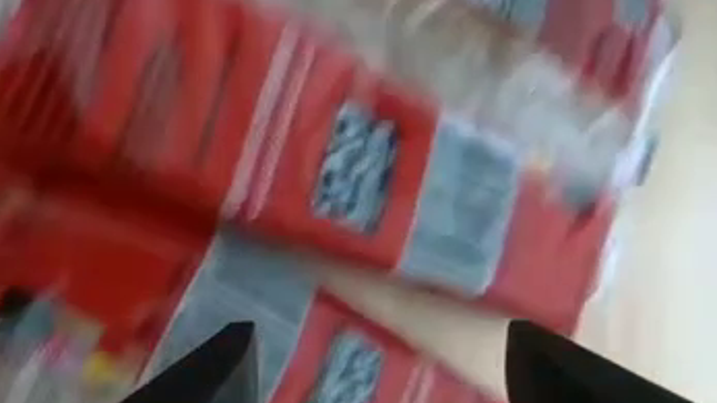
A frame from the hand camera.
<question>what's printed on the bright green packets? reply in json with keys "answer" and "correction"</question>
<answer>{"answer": null, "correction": "the packets are mostly red, not bright green"}</answer>
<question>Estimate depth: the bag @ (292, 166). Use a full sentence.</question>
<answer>The estimated depth of the bag @ (292, 166) from the camera is 12.8cm.</answer>
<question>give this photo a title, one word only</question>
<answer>packets</answer>
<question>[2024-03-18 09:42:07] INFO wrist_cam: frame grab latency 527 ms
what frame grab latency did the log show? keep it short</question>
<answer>527 ms</answer>
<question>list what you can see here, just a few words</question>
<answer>red packets, pale surface, black gripper tips</answer>
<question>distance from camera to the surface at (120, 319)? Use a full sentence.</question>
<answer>The distance between the lens and the surface at (120, 319) is 12.3cm.</answer>
